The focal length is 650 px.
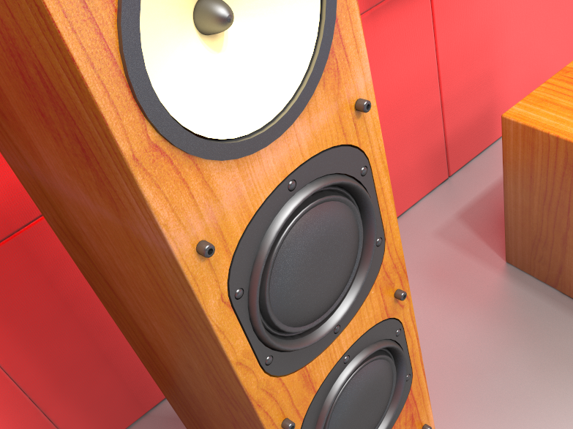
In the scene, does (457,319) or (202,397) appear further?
(457,319)

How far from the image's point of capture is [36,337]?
1028 millimetres

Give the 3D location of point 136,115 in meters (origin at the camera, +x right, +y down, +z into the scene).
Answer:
(-0.08, -0.05, 0.34)

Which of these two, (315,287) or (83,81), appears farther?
(315,287)

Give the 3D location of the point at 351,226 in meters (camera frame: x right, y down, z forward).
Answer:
(0.05, 0.01, 0.51)

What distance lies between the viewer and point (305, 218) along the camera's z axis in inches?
18.6

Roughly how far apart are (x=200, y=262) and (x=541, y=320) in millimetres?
959

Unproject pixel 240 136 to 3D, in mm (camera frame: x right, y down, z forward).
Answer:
(-29, -48, 401)

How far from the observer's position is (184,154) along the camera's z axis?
37cm

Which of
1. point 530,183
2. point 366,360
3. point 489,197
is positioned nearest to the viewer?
point 366,360

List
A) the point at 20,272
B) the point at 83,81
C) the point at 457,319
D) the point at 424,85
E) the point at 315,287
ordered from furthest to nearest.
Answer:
the point at 424,85 → the point at 457,319 → the point at 20,272 → the point at 315,287 → the point at 83,81

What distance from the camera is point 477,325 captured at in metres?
1.22

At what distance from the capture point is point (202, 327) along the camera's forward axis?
1.49ft

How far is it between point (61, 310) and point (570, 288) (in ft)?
2.95

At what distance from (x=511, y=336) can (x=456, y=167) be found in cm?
49

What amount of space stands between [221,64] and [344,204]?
0.52 feet

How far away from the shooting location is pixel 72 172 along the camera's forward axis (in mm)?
423

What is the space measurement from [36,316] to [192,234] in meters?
0.72

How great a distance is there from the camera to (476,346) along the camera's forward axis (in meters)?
1.19

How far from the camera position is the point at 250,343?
475 mm

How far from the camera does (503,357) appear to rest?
116 centimetres

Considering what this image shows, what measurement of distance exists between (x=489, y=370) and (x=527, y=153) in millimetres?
383

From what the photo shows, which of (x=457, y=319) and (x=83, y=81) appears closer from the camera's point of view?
(x=83, y=81)
